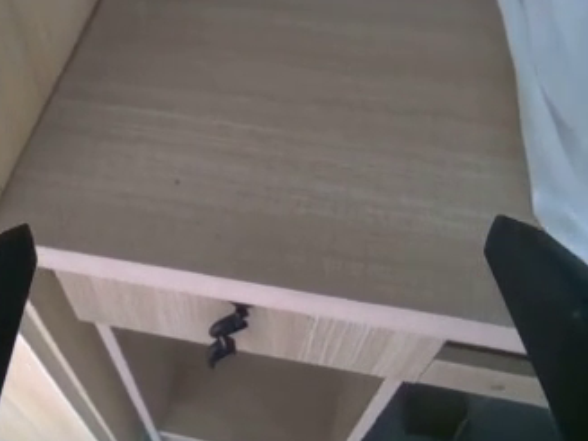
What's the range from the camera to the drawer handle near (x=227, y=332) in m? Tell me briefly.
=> Looks like 0.402 m.
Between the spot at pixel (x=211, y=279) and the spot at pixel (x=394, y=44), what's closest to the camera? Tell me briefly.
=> The spot at pixel (x=211, y=279), I think.
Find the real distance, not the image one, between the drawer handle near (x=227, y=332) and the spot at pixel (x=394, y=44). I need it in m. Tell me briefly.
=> About 0.265 m.
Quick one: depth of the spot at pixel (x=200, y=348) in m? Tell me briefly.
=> Estimated at 0.946 m.
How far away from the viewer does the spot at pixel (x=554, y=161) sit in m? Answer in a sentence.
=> It's 0.397 m away.
